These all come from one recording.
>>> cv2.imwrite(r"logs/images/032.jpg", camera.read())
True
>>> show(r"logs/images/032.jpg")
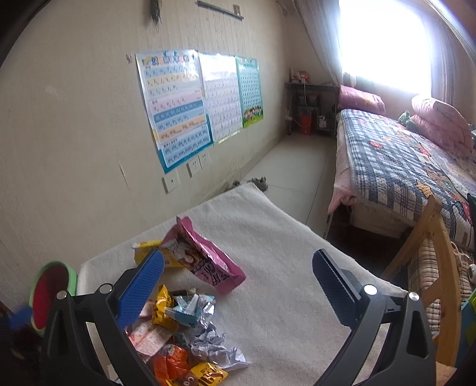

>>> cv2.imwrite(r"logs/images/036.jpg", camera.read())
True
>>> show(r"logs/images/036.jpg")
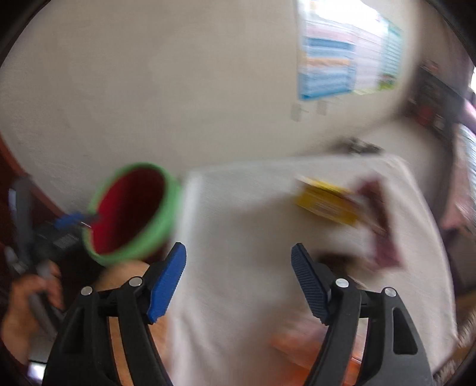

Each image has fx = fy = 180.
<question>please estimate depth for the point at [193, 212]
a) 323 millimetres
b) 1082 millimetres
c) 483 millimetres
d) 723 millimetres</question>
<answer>a)</answer>
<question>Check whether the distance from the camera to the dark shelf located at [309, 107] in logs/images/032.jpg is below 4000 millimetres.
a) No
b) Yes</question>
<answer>b)</answer>
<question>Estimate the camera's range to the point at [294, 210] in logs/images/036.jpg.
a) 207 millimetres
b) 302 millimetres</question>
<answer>b)</answer>
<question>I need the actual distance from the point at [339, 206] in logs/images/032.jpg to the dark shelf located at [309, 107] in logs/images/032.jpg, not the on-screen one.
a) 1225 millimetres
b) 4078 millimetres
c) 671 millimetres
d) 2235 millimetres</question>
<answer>d)</answer>
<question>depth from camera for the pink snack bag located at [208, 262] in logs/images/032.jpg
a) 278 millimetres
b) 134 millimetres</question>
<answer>a)</answer>
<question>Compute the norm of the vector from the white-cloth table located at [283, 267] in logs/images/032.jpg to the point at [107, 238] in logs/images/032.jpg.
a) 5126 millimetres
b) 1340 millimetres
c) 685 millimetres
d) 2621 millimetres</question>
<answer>c)</answer>
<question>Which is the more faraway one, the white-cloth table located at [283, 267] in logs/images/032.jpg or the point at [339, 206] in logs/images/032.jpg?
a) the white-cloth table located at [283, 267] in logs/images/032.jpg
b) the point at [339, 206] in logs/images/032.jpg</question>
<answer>b)</answer>
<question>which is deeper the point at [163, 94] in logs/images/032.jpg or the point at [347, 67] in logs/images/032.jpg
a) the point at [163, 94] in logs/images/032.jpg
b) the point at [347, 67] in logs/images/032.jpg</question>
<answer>b)</answer>
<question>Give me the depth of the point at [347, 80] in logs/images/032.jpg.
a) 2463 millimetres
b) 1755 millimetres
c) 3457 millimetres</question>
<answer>b)</answer>
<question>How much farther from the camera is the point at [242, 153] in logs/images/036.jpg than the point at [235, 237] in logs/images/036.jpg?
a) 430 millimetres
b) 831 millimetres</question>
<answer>a)</answer>
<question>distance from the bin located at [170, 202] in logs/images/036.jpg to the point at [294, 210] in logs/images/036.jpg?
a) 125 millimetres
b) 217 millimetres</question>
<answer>b)</answer>
